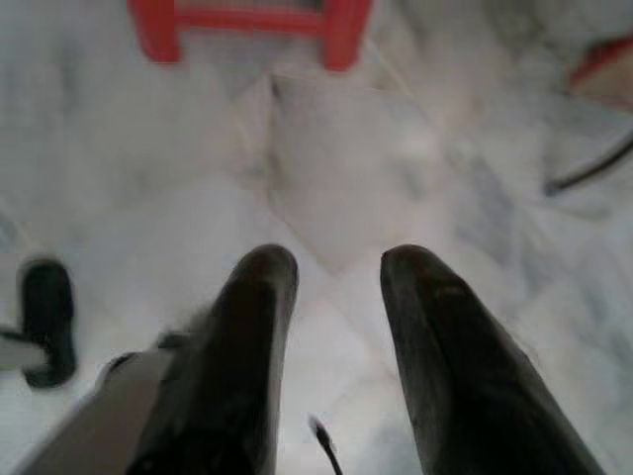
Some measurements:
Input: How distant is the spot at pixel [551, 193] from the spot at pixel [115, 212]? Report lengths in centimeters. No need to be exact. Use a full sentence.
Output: The spot at pixel [115, 212] and the spot at pixel [551, 193] sit about 75 centimeters from each other.
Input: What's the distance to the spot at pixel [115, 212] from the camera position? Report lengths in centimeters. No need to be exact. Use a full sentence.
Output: From where the picture was taken, the spot at pixel [115, 212] is about 61 centimeters away.
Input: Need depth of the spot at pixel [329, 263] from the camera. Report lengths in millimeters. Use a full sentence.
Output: The z-distance from the camera to the spot at pixel [329, 263] is 655 millimeters.
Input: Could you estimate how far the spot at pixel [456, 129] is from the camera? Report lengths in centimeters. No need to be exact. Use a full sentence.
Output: In this image, the depth of the spot at pixel [456, 129] is roughly 69 centimeters.
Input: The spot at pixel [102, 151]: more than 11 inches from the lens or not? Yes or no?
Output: yes
